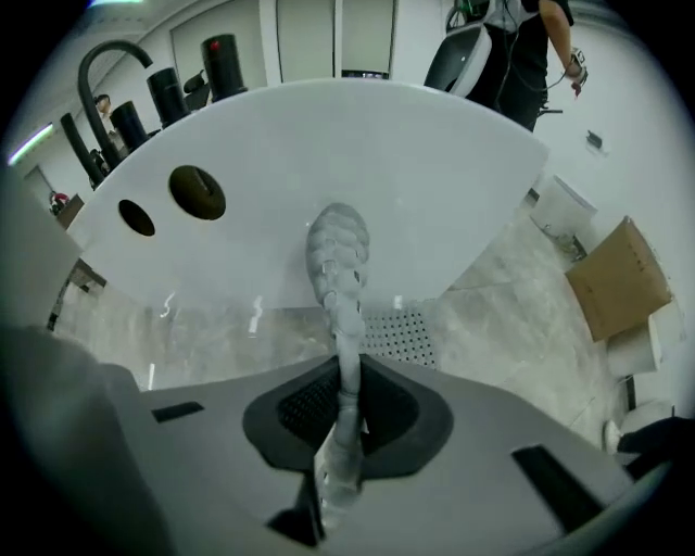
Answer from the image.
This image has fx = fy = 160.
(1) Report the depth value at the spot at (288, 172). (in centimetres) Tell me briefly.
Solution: From where the picture was taken, the spot at (288, 172) is about 18.5 centimetres away.
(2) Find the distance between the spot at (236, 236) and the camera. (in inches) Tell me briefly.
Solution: The spot at (236, 236) sits 10.6 inches from the camera.
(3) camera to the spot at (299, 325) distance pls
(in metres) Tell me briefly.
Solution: Looking through the camera, the spot at (299, 325) is about 0.531 metres away.
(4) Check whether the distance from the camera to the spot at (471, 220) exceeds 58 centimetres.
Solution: No
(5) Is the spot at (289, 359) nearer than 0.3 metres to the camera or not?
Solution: No
